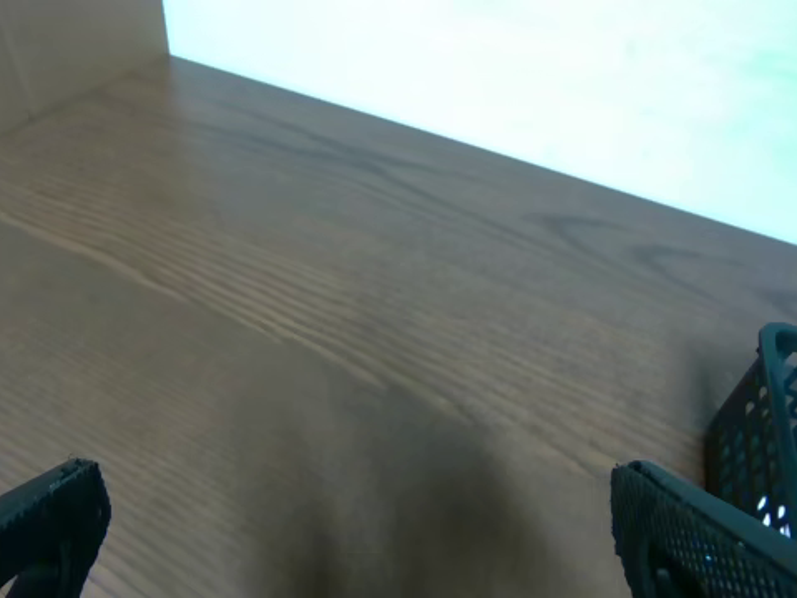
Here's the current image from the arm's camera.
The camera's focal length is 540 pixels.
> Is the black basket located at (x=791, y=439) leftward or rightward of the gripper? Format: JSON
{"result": "right"}
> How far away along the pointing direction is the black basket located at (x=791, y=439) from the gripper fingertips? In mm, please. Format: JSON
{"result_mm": 135}
